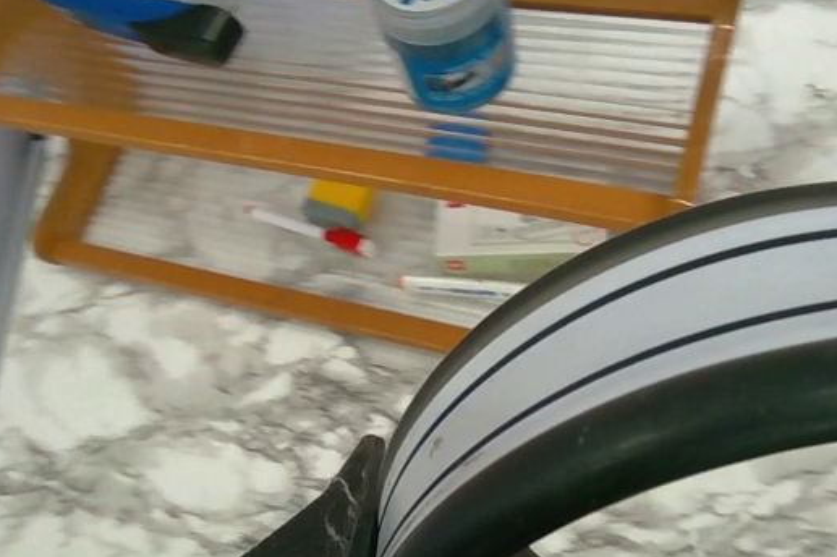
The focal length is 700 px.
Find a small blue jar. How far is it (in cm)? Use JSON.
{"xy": [444, 17], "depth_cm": 31.0}
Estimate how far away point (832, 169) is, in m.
0.477
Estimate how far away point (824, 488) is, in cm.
41.7
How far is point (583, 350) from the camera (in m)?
0.077
